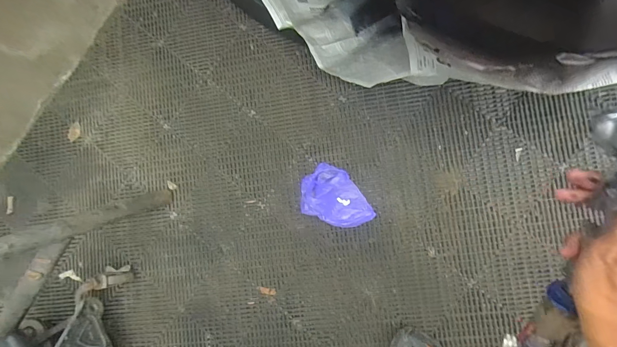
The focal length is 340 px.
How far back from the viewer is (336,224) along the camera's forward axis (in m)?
0.95

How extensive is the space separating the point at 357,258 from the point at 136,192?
718 mm

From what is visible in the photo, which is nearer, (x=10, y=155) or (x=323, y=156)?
(x=323, y=156)

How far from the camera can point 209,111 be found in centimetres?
106.6

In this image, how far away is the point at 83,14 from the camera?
1.15m

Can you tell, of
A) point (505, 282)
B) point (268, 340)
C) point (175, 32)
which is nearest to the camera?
point (505, 282)

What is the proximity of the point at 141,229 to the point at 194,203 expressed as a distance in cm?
18.8

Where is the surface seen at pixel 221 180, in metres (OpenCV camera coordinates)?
(-0.265, 0.023, 1.049)

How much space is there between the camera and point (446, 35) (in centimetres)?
51.3

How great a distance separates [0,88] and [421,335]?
1593 millimetres

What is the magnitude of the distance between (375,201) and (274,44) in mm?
570

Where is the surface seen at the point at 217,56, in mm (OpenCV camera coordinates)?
(-284, -368, 1075)

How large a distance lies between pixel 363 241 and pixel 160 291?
63.9 centimetres

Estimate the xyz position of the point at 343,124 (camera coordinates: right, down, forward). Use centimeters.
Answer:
(10.5, -14.4, 99.7)

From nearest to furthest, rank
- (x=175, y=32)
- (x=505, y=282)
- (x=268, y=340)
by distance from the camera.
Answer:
1. (x=505, y=282)
2. (x=268, y=340)
3. (x=175, y=32)

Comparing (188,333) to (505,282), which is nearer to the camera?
(505,282)

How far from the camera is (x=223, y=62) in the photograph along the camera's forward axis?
1.07 m

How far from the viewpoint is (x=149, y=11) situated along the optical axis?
3.657ft

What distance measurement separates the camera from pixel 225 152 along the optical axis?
41.31 inches

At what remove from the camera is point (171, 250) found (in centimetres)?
105.4

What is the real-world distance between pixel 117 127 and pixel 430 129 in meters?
0.97

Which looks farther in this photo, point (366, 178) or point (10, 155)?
point (10, 155)

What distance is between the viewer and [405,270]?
3.104 feet
